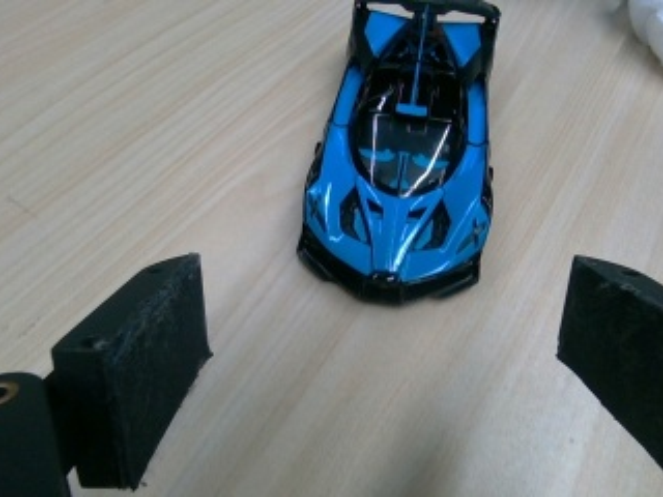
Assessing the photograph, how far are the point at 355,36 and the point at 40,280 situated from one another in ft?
0.538

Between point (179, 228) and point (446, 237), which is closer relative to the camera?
point (446, 237)

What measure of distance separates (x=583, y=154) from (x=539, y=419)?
0.125 metres

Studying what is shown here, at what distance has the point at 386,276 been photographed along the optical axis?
0.151 m

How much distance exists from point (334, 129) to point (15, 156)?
14.5 centimetres

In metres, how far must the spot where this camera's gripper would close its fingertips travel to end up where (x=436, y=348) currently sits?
0.053

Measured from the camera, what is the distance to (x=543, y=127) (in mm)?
210

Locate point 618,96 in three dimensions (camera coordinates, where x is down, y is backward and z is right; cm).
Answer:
(-7.7, -22.2, 14.5)

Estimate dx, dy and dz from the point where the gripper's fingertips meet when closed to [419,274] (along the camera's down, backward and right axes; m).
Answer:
(0.001, -0.038, 0.017)

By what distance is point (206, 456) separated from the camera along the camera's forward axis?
13.6 centimetres

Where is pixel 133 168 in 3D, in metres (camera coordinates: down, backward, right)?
(-0.035, -0.198, -0.086)

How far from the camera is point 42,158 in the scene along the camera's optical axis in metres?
0.202

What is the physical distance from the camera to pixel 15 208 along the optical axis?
0.188 m

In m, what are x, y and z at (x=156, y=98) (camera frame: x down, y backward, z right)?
(-0.074, -0.223, -0.086)

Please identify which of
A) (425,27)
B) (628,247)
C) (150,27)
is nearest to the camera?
(628,247)

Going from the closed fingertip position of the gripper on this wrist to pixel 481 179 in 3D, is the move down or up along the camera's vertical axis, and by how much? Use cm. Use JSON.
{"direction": "up", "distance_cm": 3.3}

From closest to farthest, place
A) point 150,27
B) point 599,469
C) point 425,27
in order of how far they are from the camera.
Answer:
1. point 599,469
2. point 425,27
3. point 150,27

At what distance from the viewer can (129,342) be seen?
0.066 meters

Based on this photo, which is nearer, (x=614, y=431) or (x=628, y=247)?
(x=614, y=431)

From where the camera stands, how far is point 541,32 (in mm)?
251

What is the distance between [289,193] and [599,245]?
0.416 feet

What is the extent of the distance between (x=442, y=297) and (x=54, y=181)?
169mm

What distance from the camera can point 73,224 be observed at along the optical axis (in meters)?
0.183

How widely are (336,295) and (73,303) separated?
9.5 cm

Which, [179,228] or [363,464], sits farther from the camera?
[179,228]

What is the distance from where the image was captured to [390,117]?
6.76 inches

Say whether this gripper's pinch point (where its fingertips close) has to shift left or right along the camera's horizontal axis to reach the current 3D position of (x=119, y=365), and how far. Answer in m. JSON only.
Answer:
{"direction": "left", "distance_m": 0.042}
